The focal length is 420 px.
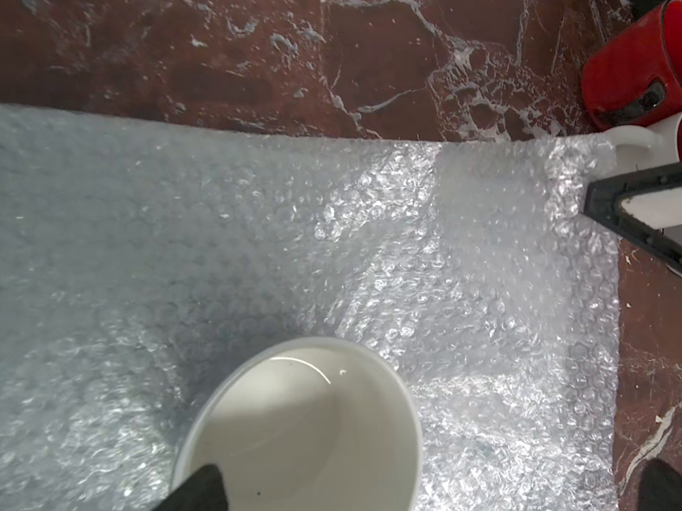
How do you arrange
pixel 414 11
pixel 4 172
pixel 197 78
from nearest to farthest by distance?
pixel 4 172, pixel 197 78, pixel 414 11

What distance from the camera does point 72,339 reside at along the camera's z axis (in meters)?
0.21

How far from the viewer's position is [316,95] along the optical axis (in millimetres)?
274

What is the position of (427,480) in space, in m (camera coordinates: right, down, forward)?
(0.052, 0.123, 0.242)

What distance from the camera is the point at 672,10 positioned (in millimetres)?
290

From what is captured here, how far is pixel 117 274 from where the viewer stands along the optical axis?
0.22 m

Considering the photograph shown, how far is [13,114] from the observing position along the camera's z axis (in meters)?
0.20

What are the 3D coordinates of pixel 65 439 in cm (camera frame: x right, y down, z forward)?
(-11.1, 7.2, 20.6)

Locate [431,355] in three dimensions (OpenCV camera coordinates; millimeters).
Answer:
(59, 59, 258)

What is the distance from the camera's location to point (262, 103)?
263mm

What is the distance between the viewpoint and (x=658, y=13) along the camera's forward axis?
0.906 feet

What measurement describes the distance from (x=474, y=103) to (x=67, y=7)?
25.0 centimetres

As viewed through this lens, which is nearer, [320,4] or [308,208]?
[308,208]

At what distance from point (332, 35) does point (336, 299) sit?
0.544 ft

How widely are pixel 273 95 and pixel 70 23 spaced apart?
0.10 metres

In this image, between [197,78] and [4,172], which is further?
[197,78]

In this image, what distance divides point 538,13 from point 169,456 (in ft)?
1.35

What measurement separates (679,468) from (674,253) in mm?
309

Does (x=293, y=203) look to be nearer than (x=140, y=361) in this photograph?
No

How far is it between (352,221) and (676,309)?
0.35m

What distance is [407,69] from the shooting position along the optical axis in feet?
0.97

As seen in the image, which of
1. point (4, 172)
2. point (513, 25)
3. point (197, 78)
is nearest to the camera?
point (4, 172)

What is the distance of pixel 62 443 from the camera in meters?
0.21
